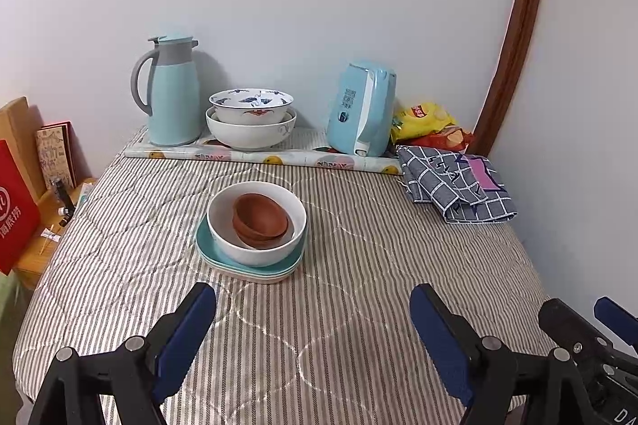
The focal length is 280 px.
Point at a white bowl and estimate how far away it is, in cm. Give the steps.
Location: (223, 233)
Edge pixels: (208, 224), (306, 224)
Size in pixels = 306 - 208 = 98 px
True size ≈ 12.1 cm
Depth = focal length * true size / size in pixels = 280 * 12.1 / 98 = 34.6 cm
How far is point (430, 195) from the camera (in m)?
0.49
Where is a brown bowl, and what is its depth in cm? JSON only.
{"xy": [258, 216], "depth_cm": 36.3}
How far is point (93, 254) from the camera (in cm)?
31.9
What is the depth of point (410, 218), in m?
0.49
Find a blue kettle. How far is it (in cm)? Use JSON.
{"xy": [173, 113], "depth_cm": 50.4}
